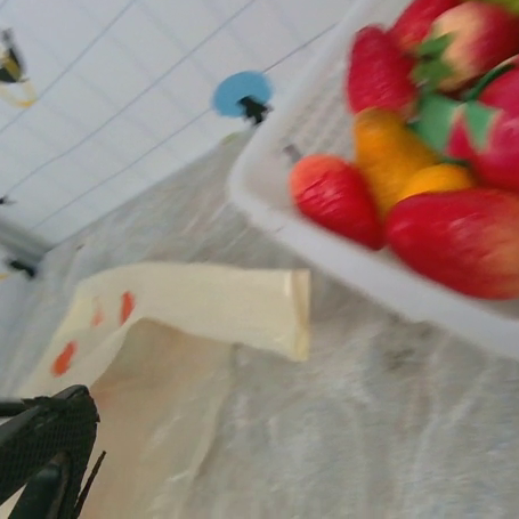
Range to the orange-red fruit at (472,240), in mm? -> Approximately 202 millimeters
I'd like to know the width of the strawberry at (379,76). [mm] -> Approximately 42 millimeters
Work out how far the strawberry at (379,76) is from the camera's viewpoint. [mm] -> Approximately 301 millimeters
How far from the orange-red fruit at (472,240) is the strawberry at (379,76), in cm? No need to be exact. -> Approximately 15 centimeters
